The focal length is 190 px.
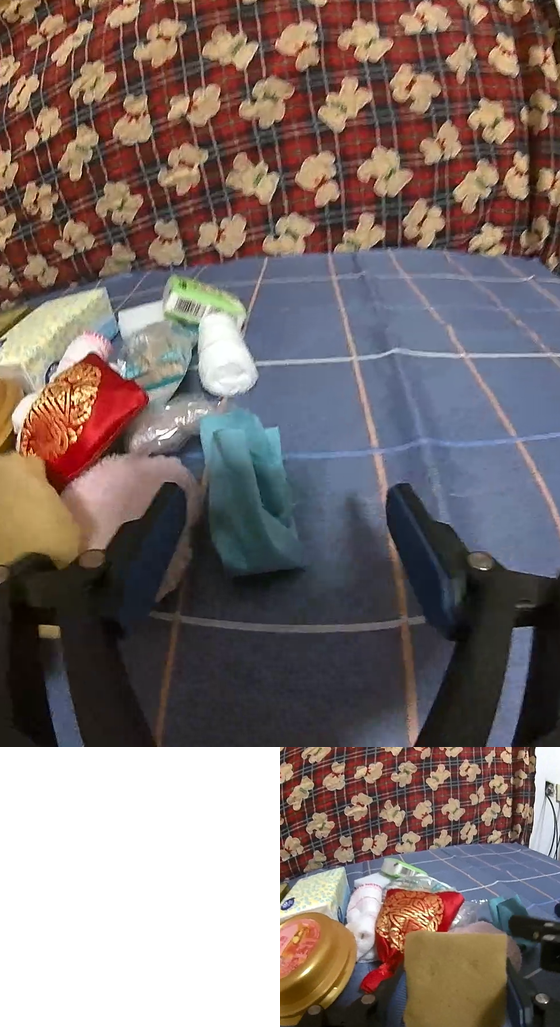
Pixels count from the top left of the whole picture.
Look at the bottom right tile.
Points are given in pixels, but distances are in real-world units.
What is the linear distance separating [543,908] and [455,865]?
0.759 ft

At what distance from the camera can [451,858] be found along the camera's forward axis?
0.49 m

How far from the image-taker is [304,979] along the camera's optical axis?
0.10m

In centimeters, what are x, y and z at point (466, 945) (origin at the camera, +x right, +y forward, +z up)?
(2.4, 9.3, -3.0)

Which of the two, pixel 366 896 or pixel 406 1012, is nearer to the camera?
pixel 406 1012

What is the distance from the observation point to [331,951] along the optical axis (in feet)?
0.41

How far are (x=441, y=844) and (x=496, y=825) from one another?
22.2 cm

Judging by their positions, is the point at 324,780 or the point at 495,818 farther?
the point at 495,818

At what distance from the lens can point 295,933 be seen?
0.472ft

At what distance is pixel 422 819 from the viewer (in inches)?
21.47

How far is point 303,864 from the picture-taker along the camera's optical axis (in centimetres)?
46.3

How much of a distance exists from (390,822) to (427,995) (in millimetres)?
499

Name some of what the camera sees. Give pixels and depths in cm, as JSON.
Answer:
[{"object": "tissue box", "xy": [314, 895], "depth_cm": 21.0}, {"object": "red-and-gold pouch", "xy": [411, 919], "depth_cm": 15.7}, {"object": "tan sponge", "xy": [456, 986], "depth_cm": 8.7}, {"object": "round gold tin", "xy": [301, 965], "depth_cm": 10.8}]

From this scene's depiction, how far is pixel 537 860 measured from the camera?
0.47 metres

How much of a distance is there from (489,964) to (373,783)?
0.51 m

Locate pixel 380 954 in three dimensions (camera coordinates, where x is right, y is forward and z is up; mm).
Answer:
(-35, 154, -56)

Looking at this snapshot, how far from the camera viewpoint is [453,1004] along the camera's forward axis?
0.08 m

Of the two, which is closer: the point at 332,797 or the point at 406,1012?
the point at 406,1012
